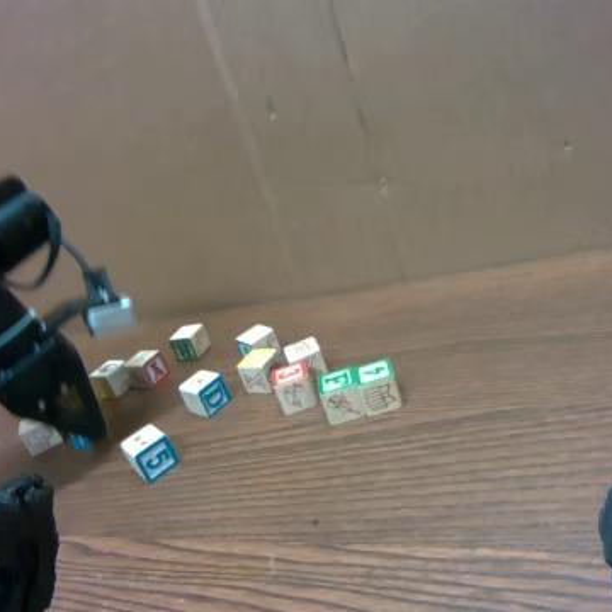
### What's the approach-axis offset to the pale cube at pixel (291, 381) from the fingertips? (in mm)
Close to 322 millimetres.

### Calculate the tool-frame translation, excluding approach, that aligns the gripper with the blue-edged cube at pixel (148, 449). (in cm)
To center the blue-edged cube at pixel (148, 449) on the tool axis, the gripper moves 15.7 centimetres to the left and 21.8 centimetres down.

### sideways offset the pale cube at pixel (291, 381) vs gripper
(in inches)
For the pale cube at pixel (291, 381): 1.8 inches to the left.

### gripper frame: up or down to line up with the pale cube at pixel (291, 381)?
In the end effector's frame, pointing straight at the pale cube at pixel (291, 381) requires the gripper to move down.

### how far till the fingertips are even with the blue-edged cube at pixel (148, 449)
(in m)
About 0.279 metres.

